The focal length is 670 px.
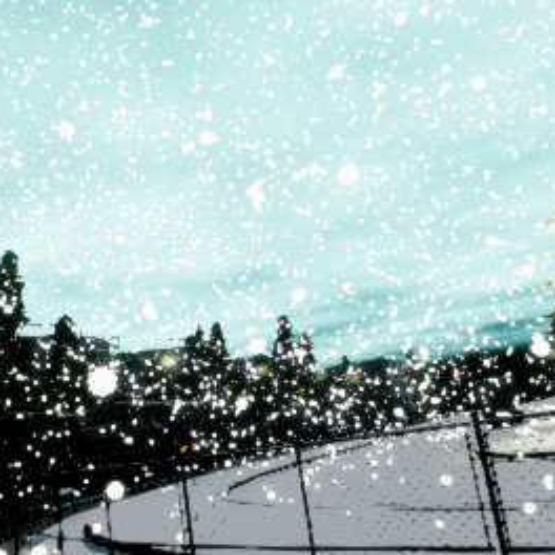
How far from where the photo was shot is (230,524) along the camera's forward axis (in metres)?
16.9

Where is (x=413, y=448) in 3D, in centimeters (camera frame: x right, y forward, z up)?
(861, 4461, -1141)

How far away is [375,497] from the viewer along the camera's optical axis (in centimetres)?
2103

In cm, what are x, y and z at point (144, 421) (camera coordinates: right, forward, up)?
(-813, 3935, -874)

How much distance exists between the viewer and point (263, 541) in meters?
13.5

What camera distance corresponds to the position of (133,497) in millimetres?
32603

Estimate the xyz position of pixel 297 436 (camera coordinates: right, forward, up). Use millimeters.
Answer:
(1571, 64682, -15547)

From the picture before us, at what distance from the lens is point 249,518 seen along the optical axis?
17724 millimetres

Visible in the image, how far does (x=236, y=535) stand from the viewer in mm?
14925

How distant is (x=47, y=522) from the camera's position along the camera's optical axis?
85.2ft

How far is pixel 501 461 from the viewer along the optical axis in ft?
89.9

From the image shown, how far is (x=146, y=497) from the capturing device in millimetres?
31454
